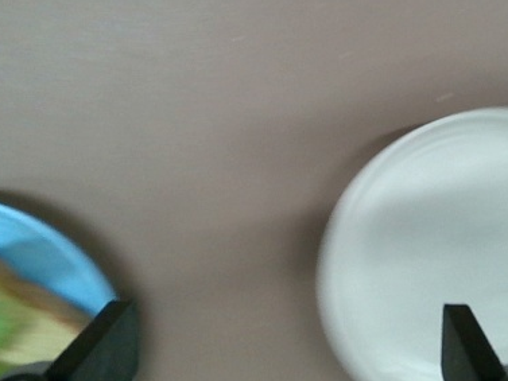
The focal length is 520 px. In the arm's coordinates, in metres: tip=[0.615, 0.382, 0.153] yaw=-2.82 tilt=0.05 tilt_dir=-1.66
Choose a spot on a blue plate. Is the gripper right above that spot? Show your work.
Blue plate: at (31, 245)
Going straight down, the gripper lands at: (304, 205)
Offset right in the image ≈ -0.161 m
Offset up in the image ≈ -0.019 m
Image right, in the arm's axes = (cos(yaw), sin(yaw)) = (cos(-2.82), sin(-2.82)) = (-0.949, -0.316)
Image up, in the arm's axes = (-sin(yaw), cos(yaw)) = (0.316, -0.949)
Move = offset right * image right + offset up * image up = -0.161 * (-0.949, -0.316) + (-0.019) * (0.316, -0.949) = (0.147, 0.069) m
Goal = tip + move = (0.615, 0.382) + (0.147, 0.069) = (0.762, 0.451) m
Length of the move = sqrt(0.147^2 + 0.069^2) = 0.162 m
Lined up (within 0.02 m)? 0.162 >= 0.02, so no
